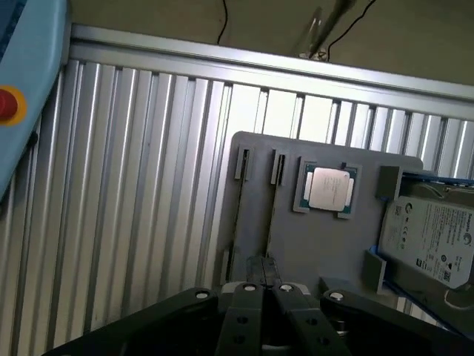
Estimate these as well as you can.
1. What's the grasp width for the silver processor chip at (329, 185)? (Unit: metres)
0.038 m
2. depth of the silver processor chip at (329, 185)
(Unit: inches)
11.7 in
